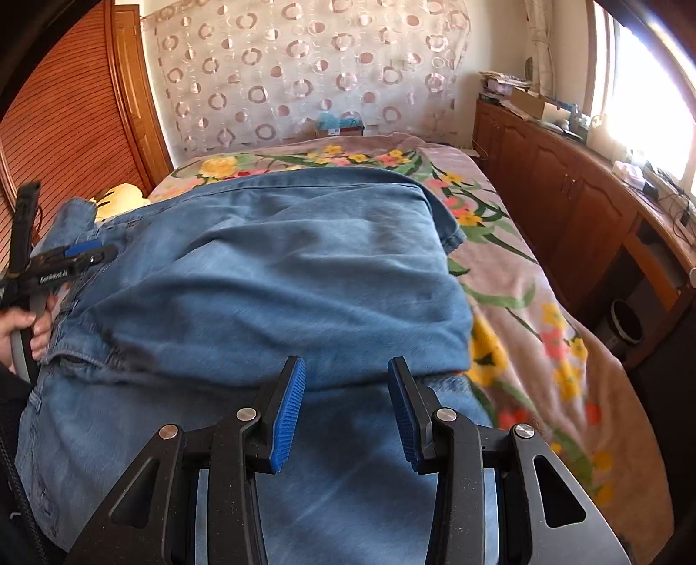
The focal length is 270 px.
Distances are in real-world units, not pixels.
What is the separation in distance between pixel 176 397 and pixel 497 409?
0.41 metres

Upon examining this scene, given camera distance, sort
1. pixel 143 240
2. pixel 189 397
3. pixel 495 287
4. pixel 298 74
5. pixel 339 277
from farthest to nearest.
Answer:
pixel 298 74, pixel 495 287, pixel 143 240, pixel 339 277, pixel 189 397

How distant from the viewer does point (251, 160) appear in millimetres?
1024

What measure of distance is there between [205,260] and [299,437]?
0.400ft

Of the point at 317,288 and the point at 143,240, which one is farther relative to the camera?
the point at 143,240

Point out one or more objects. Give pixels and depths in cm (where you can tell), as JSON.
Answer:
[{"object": "flowered blanket", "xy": [522, 304], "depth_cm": 45.8}, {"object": "yellow pillow", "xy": [118, 196]}, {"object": "wooden wardrobe", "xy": [65, 131]}, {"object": "wooden cabinet", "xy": [587, 196]}]

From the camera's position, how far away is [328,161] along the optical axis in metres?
0.95

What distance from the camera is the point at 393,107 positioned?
1.47 metres

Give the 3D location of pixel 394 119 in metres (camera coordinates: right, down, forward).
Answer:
(0.331, -1.208, 1.531)

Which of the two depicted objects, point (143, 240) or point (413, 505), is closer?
point (413, 505)

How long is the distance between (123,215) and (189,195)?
0.403ft

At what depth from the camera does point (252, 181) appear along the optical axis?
25.8 cm

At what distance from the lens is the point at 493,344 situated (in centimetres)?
40.6

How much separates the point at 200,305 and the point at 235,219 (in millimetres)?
111

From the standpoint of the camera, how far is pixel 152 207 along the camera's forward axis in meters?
0.25

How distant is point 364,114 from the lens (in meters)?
1.53

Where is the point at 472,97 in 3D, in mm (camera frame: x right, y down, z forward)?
(892, -1401, 1348)

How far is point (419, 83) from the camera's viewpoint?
4.309 ft
